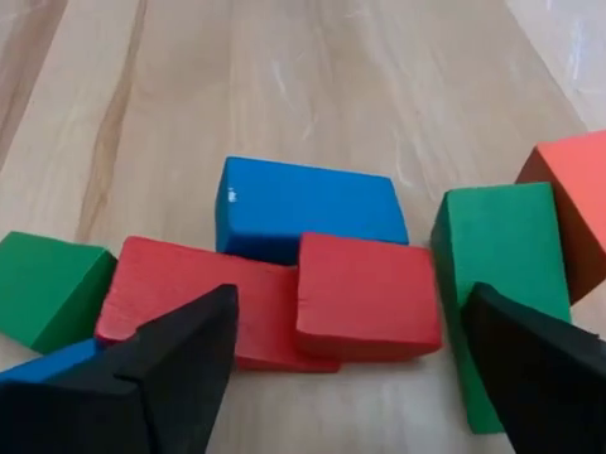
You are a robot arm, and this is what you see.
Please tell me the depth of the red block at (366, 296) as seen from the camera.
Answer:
10.4 cm.
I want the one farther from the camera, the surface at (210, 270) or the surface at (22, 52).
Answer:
The surface at (22, 52).
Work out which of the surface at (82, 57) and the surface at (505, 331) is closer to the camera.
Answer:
The surface at (505, 331).
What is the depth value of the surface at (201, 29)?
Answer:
21.1 cm.
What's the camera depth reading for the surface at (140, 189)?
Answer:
15.9 cm.
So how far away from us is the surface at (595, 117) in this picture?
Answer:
15.9 cm.
